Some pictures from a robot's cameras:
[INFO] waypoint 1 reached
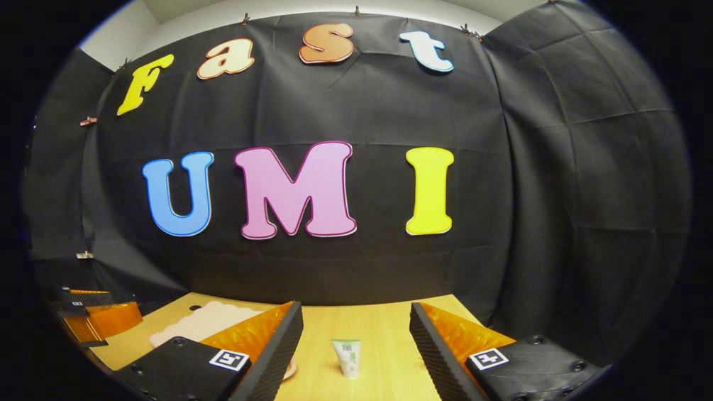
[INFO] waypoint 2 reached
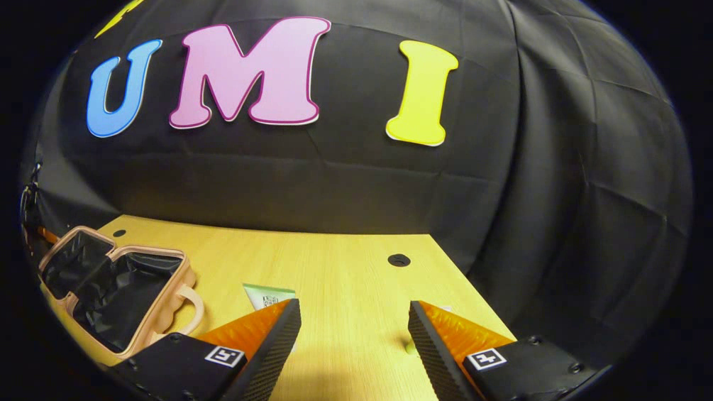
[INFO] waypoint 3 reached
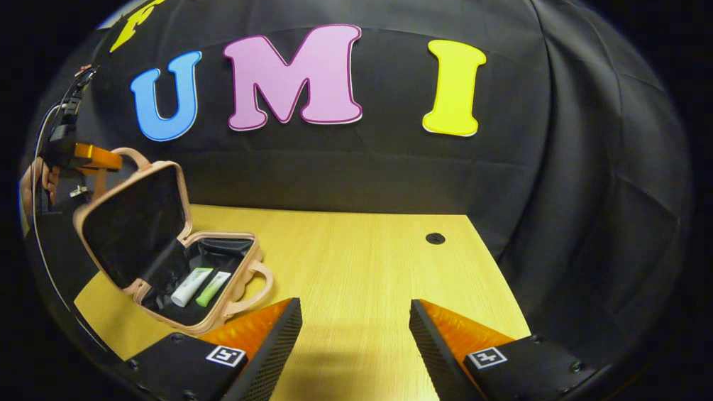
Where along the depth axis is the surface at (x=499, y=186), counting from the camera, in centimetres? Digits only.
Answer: 63.1
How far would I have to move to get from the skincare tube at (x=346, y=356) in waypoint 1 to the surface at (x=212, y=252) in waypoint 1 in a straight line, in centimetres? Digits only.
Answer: 57.8
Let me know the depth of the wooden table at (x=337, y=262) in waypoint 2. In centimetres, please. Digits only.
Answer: 49.5
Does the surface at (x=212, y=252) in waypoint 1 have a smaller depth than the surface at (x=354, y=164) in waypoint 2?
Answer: no
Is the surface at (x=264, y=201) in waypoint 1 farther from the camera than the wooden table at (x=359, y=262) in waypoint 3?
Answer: yes
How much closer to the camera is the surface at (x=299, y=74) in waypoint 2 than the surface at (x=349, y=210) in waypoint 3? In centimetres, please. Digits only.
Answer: 30.7
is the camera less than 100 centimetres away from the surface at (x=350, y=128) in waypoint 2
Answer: yes
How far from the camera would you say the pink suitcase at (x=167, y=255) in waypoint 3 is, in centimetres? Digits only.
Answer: 39.2
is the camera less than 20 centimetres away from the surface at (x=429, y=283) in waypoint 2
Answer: no
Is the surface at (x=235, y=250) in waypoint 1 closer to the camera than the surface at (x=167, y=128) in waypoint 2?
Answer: no
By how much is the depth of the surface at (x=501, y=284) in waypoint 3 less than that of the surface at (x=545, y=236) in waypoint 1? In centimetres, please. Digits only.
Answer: 19.3
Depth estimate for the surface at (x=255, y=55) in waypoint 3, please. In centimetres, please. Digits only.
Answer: 42.3
